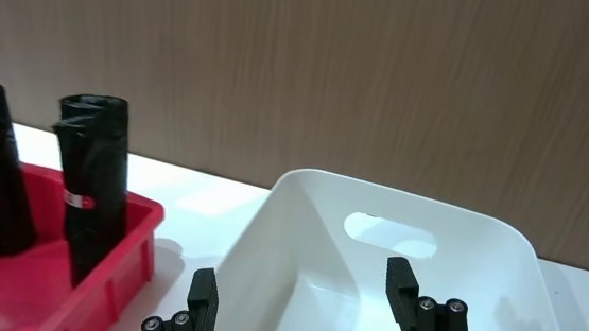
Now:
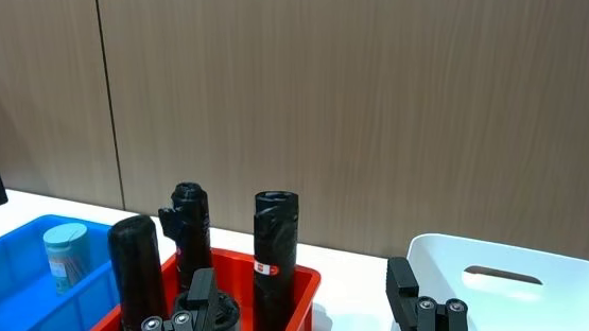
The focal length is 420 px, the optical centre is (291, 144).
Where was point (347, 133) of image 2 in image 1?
[237, 29]
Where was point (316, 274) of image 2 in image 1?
[159, 208]
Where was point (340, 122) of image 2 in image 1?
[228, 14]
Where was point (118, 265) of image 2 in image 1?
out of view
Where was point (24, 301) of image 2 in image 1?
out of view
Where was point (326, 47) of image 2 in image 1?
out of view
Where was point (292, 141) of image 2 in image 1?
[169, 35]
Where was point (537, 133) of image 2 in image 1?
[470, 50]
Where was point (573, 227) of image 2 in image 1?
[492, 170]
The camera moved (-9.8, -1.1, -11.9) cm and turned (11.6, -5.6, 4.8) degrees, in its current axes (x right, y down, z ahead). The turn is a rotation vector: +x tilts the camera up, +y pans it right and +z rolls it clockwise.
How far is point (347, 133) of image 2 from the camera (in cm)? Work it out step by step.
In image 1: (237, 29)
Lens distortion: small
Without the rotation = (237, 29) rotated by (-11.6, 5.6, -4.8) degrees = (274, 120)
Parallax in x = 274 - 347 = -73 px
Pixels from centre = 274 - 291 = -17 px
Depth = (focal length * move right - pixels from centre * move ahead) / parallax = (420 * (-9.8) - (-17) * (-11.9)) / (-73) = (-4116 - 202.3) / (-73) = -4318.3 / (-73) = 59.2 cm
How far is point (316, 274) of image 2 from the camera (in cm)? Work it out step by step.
In image 1: (159, 208)
Lens distortion: small
Without the rotation = (159, 208) rotated by (-11.6, 5.6, -4.8) degrees = (207, 306)
Parallax in x = 207 - 316 = -109 px
Pixels from centre = 207 - 291 = -84 px
Depth = (focal length * move right - pixels from centre * move ahead) / parallax = (420 * (-9.8) - (-84) * (-11.9)) / (-109) = (-4116 - 999.6) / (-109) = -5115.6 / (-109) = 46.9 cm
